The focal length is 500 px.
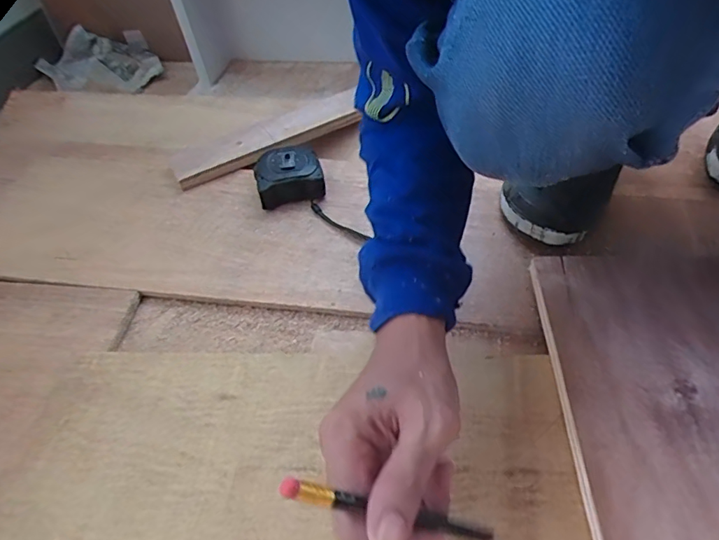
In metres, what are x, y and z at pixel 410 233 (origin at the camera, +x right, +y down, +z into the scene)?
(0.036, -0.026, 0.348)

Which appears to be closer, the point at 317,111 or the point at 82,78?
the point at 317,111

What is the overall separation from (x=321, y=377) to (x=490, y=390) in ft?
0.50

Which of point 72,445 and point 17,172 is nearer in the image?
point 72,445

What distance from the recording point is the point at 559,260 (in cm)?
50.3

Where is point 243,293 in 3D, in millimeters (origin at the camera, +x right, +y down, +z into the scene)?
(-128, 26, 546)

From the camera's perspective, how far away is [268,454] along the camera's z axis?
1.354ft

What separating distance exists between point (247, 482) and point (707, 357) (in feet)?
1.31

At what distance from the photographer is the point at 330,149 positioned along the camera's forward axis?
718mm

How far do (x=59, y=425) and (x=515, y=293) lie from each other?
453 mm

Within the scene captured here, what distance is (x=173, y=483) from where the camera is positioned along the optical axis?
15.70 inches

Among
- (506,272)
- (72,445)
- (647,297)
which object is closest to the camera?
(72,445)

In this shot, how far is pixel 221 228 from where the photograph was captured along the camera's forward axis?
61.9 cm

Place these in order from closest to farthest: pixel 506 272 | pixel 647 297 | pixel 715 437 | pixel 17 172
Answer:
pixel 715 437, pixel 647 297, pixel 506 272, pixel 17 172

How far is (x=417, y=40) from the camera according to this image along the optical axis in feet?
0.90

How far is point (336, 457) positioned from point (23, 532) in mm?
289

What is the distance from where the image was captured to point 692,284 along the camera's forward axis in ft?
1.58

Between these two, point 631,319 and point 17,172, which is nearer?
point 631,319

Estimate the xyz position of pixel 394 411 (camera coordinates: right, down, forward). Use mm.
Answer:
(19, 76, 266)

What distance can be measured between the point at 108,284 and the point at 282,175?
236 mm

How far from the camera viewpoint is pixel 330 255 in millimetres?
579

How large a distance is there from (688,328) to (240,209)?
1.662 ft

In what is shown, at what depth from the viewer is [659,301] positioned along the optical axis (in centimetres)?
46.2
